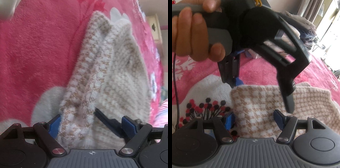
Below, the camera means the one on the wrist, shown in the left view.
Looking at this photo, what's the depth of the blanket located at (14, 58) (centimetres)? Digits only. 10.8
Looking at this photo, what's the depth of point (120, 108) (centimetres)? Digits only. 22.1
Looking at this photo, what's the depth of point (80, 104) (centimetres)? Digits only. 14.6
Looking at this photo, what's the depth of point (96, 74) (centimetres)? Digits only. 16.0
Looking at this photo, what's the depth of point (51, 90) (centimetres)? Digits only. 14.7
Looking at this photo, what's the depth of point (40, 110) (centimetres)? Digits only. 13.4
